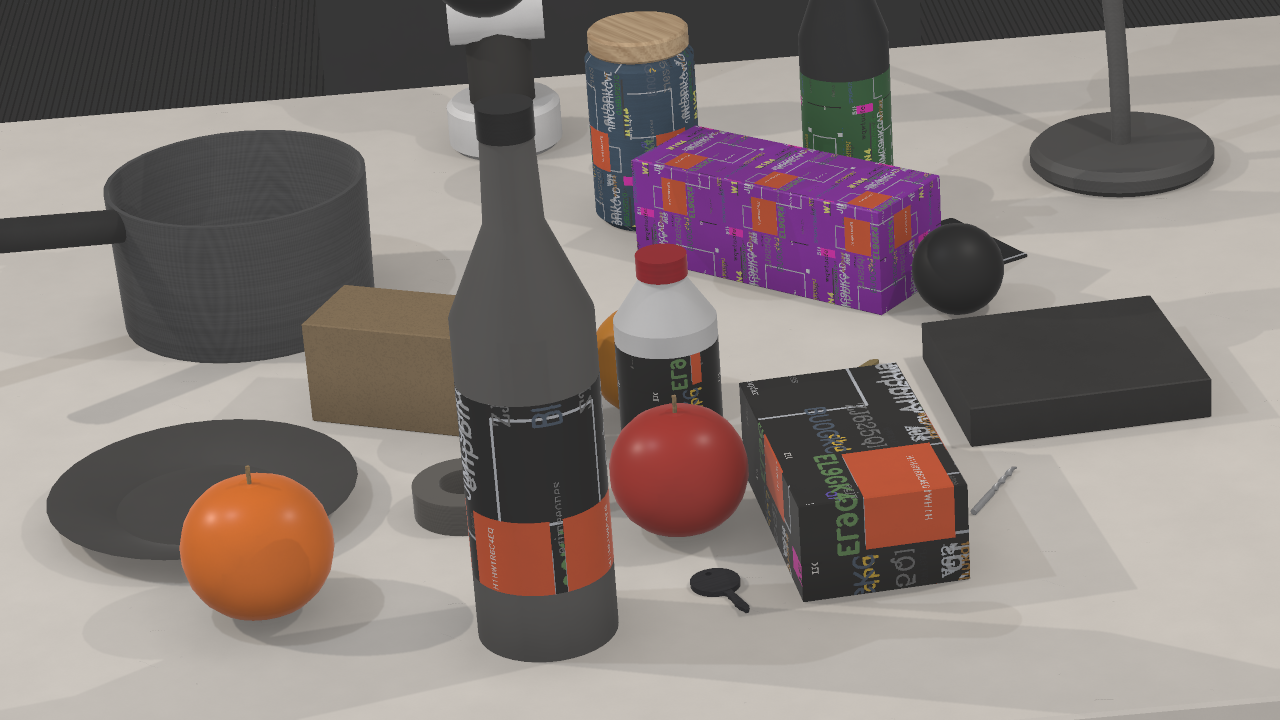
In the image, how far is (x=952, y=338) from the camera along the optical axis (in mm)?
2120

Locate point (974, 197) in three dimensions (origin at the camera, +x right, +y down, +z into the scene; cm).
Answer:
(23.0, -11.2, 239.1)

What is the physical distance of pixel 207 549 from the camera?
1864 mm

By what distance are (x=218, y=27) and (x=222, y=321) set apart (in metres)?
3.608

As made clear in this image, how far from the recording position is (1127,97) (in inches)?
94.55

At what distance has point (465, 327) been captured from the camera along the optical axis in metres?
1.775

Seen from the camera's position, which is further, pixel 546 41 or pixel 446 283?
pixel 546 41

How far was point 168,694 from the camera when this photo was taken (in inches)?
72.25

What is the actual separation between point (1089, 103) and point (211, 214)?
25.76 inches

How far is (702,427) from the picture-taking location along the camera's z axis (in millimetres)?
1931

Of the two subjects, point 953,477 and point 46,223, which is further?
point 46,223

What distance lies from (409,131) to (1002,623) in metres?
0.875

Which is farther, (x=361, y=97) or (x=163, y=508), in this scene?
(x=361, y=97)

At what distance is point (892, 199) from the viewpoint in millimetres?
2208

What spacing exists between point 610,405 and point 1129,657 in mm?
438

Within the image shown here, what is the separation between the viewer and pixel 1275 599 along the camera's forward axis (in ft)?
6.073

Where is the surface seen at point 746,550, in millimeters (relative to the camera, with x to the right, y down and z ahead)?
(59, 106, 1941)

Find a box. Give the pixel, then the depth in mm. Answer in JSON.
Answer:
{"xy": [1065, 370], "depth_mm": 2068}

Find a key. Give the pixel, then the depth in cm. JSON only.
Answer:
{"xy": [719, 585], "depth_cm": 189.9}
